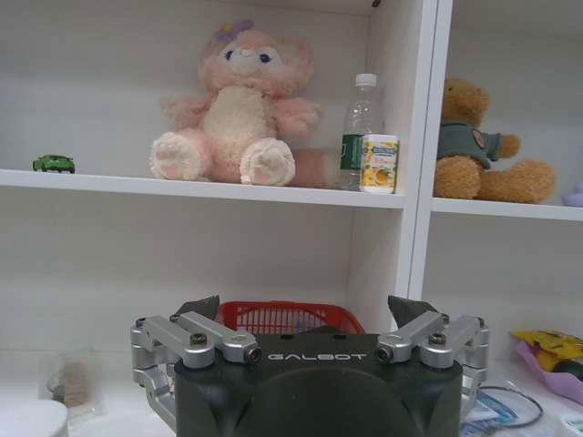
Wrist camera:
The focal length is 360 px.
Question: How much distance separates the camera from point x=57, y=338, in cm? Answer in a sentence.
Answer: The range from the camera to point x=57, y=338 is 67.6 centimeters.

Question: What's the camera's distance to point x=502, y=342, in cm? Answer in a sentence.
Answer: Relative to the camera, point x=502, y=342 sits at a depth of 76.1 centimeters.

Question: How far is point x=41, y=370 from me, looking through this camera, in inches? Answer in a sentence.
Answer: Relative to the camera, point x=41, y=370 sits at a depth of 24.0 inches.

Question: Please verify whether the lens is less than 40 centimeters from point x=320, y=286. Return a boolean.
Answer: false

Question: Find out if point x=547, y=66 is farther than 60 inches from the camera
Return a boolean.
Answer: false

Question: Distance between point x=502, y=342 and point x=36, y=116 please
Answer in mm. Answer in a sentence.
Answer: Point x=502, y=342 and point x=36, y=116 are 1023 millimeters apart.

